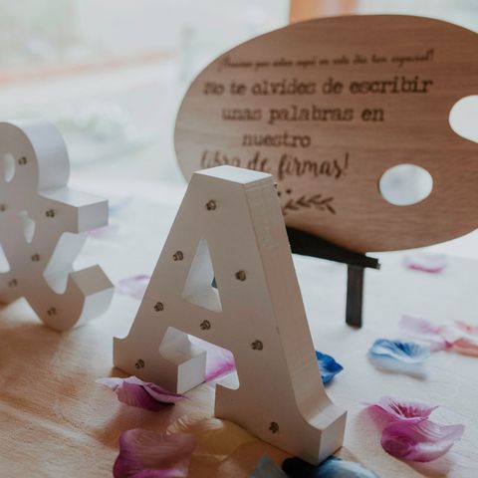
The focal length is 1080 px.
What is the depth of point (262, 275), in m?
0.58
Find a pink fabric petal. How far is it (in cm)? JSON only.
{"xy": [140, 392], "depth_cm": 63.2}
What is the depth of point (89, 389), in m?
0.65
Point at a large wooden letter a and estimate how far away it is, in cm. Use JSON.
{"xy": [235, 316], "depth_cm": 60.3}
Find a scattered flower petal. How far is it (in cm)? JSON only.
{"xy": [212, 435], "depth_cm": 60.4}
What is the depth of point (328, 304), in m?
0.78
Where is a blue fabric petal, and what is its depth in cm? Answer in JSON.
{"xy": [399, 357], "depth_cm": 69.0}
